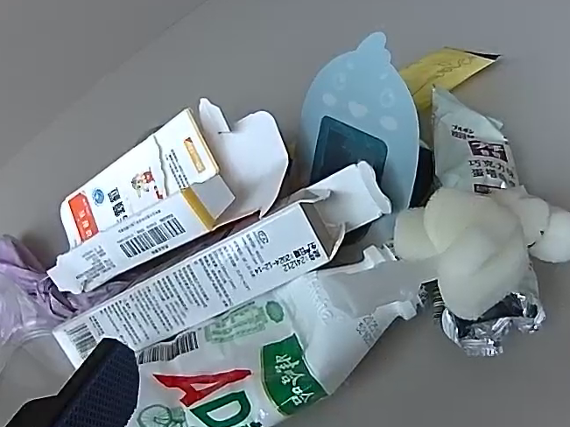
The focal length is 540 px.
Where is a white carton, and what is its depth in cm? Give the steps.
Position in the image: (292, 241)
Edge pixels: (209, 245), (241, 303)
Size in pixels = √((241 - 209)² + (303 - 245)²) = 66 px
Actual size ≈ 2.7 cm
Distance = focal length · actual size / size in pixels = 540 · 2.7 / 66 = 22.1 cm
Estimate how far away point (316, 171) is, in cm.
26.4
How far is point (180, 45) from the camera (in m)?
0.50
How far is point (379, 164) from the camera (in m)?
0.23
